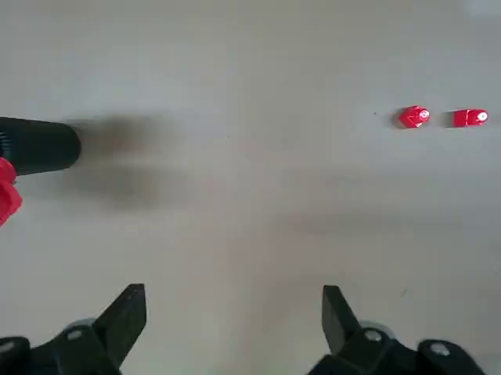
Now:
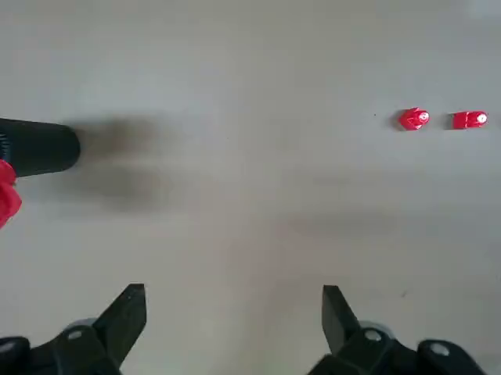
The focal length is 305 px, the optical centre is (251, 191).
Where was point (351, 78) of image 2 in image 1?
[350, 77]
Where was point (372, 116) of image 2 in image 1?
[372, 114]
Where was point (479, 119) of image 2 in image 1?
[480, 117]
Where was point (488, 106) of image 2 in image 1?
[488, 104]
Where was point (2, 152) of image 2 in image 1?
[2, 150]
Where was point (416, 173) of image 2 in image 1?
[416, 172]
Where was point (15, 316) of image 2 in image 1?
[15, 314]
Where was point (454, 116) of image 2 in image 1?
[454, 113]
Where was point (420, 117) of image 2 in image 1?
[421, 115]
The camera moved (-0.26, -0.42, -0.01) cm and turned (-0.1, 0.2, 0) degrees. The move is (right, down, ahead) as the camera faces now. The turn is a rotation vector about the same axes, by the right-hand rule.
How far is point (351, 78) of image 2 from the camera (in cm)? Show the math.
Same point in image 1: (350, 77)
Lens distortion: small
With the camera's turn undone = (350, 77) rotated by (0.1, -0.2, 0) degrees = (349, 77)
Parallax in x = 349 − 351 = -2 px, too small to triangulate
Depth ≈ 60.3 cm
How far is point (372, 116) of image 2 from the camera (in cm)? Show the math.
Same point in image 1: (372, 114)
Lens distortion: small
With the camera's turn undone = (372, 114) rotated by (0.1, -0.2, 0) degrees = (371, 114)
Parallax in y = 114 − 116 = -2 px, too small to triangulate
Depth ≈ 61.4 cm
